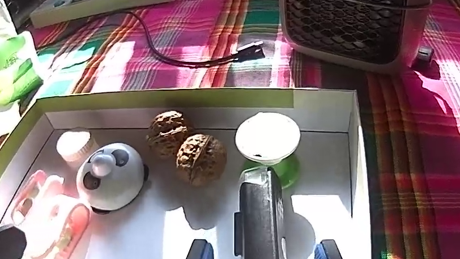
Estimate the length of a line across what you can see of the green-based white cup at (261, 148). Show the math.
Actual size ≈ 3.0 cm
Opposite edges: (237, 148), (295, 150)
Size in the image = √((295 - 237)² + (150 - 148)²) = 58 px
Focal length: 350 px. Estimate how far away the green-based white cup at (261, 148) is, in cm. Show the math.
Depth = focal length × actual size / size in the image = 350 × 3.0 / 58 = 18.1 cm
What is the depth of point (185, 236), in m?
0.186
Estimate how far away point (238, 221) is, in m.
0.167
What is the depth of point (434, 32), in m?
0.314
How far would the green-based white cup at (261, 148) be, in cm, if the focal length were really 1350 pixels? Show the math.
Depth = focal length × actual size / size in the image = 1350 × 3.0 / 58 = 69.8 cm
